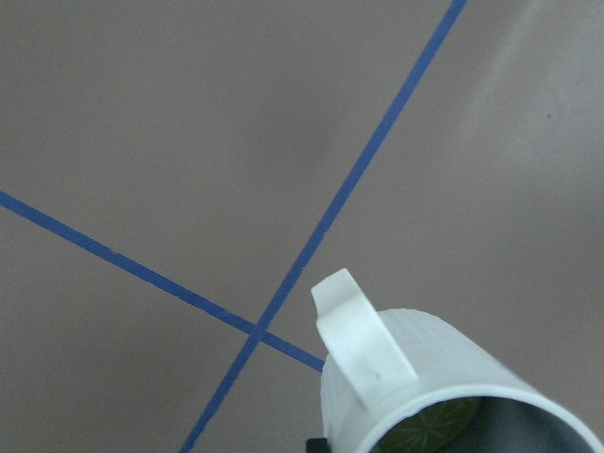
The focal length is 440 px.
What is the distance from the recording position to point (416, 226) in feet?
1.226

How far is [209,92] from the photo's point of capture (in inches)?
13.40

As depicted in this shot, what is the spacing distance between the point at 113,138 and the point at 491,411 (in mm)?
309

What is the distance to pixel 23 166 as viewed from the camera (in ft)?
1.087

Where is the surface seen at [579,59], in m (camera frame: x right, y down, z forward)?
(0.236, -0.144, 0.372)

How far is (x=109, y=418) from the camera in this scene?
0.362 meters

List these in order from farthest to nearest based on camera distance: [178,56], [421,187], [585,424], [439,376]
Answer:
1. [585,424]
2. [421,187]
3. [178,56]
4. [439,376]

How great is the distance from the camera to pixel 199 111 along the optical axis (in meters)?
0.341

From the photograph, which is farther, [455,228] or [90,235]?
[455,228]

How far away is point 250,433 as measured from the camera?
0.379 meters

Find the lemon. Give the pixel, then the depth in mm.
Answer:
(428, 428), 148 mm

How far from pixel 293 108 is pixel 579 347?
34.2 cm

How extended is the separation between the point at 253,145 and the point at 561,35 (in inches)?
10.81

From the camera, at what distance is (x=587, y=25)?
369 millimetres

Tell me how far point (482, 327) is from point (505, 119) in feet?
0.597

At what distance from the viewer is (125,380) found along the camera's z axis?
0.360m

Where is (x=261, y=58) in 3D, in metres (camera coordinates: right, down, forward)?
(-0.032, -0.133, 0.342)

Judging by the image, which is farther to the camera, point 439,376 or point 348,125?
point 348,125
